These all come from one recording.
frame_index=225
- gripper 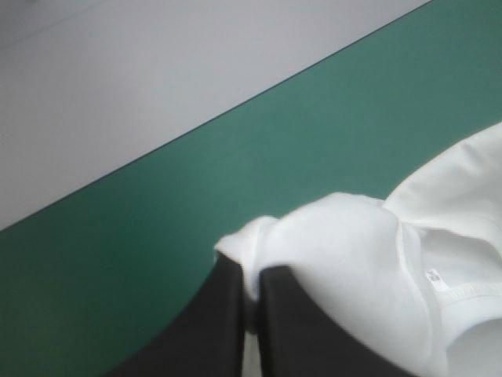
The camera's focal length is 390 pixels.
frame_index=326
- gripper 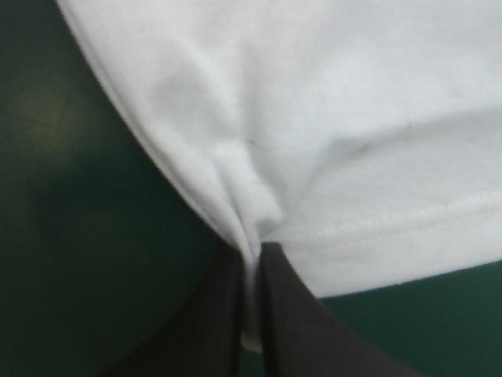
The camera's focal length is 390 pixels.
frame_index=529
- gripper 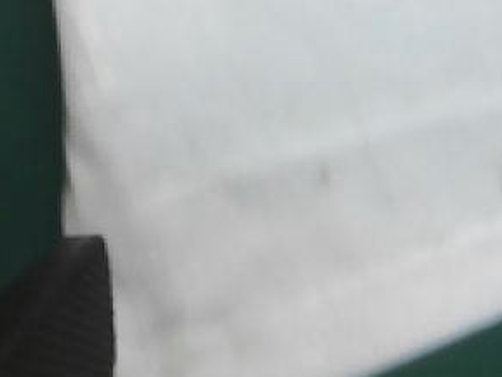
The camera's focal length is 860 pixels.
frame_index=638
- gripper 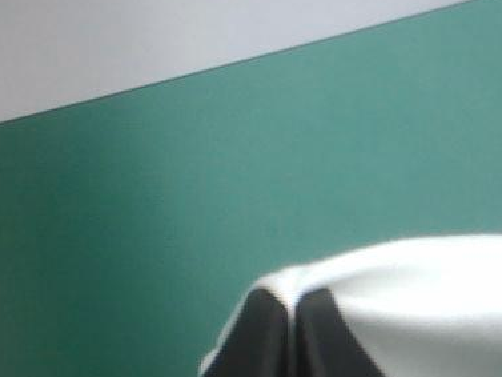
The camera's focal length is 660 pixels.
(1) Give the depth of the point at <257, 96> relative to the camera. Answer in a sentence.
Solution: The depth of the point at <257, 96> is 66.2 centimeters.
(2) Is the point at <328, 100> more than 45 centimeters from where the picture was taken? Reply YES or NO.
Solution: YES
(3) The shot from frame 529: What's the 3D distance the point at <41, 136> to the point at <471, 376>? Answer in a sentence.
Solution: The actual distance between the point at <41, 136> and the point at <471, 376> is close to 13.0 centimeters.
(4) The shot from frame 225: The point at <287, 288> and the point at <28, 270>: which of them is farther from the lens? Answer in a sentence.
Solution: Of the two, the point at <287, 288> and the point at <28, 270>, the farther is the point at <28, 270>.
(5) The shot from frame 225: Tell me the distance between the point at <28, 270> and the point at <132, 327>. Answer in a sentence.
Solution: The distance separating the point at <28, 270> and the point at <132, 327> is roughly 12.4 centimeters.
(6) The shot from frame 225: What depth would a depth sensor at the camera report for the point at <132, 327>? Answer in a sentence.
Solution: The estimated depth of the point at <132, 327> from the camera is 33.2 centimeters.
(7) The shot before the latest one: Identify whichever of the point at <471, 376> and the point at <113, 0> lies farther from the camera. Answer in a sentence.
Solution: Seen from the camera, of the point at <471, 376> and the point at <113, 0> the further one is the point at <471, 376>.
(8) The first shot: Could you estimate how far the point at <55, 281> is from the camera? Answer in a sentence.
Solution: Looking through the camera, the point at <55, 281> is about 36.3 centimeters away.
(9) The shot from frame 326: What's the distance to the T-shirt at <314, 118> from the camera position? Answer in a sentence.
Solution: The T-shirt at <314, 118> lies at roughly 10.6 centimeters from the camera.
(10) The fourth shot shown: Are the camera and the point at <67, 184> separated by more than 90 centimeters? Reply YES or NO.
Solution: NO
